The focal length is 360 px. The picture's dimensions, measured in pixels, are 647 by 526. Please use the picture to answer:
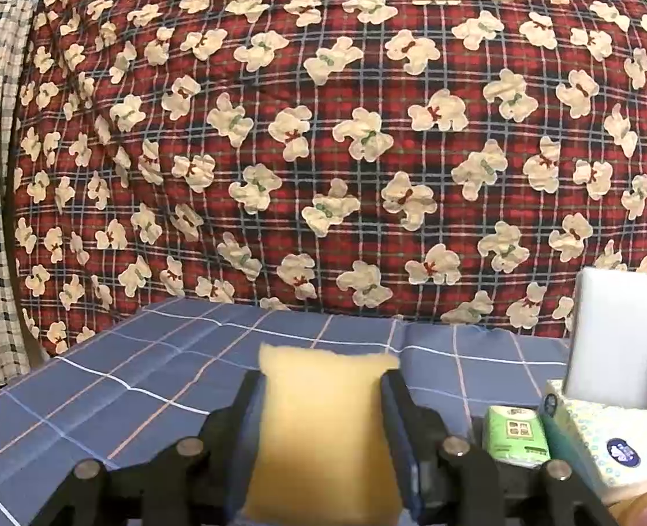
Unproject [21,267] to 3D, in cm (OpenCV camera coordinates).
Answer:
(-69.5, -0.7, 59.1)

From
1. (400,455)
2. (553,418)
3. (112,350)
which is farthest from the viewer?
(112,350)

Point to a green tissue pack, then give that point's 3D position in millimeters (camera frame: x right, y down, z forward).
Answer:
[516, 433], at (142, 122, 208)

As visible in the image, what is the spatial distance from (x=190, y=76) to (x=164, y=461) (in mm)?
540

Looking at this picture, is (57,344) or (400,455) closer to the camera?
(400,455)

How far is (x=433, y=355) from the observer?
0.388 metres

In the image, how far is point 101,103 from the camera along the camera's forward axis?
48.9 cm

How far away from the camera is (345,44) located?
41.4 cm

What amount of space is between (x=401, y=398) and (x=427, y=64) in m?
0.433

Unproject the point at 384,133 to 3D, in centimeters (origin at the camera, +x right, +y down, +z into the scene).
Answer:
(7.7, -16.5, 42.2)

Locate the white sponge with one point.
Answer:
(628, 340)

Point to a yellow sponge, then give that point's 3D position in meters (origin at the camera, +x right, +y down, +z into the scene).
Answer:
(325, 439), at (0.001, 0.055, 0.101)

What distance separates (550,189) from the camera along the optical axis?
0.399 meters

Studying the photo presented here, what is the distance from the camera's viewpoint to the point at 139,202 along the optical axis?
0.563 meters

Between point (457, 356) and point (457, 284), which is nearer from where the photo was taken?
point (457, 356)

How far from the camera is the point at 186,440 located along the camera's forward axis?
0.077 m

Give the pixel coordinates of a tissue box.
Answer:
(617, 450)

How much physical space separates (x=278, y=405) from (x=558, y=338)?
1.627ft

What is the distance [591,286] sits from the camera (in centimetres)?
10.7

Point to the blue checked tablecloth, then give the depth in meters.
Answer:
[103,416], 0.242 meters

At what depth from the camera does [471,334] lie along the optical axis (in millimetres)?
444

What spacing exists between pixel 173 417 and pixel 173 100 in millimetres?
454

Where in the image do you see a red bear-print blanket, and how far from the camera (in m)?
[363,127], 0.426 m
